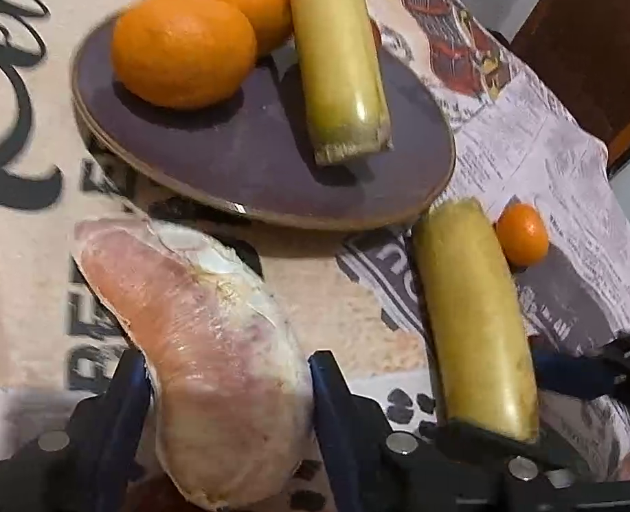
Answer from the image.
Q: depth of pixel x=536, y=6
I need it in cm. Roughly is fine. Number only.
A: 167
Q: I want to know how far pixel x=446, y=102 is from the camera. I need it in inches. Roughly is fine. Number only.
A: 11
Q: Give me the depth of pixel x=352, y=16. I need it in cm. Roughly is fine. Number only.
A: 17
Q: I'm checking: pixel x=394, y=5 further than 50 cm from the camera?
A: No
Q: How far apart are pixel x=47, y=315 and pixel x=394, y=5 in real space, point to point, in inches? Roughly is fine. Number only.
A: 14
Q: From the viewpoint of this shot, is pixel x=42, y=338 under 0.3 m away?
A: Yes
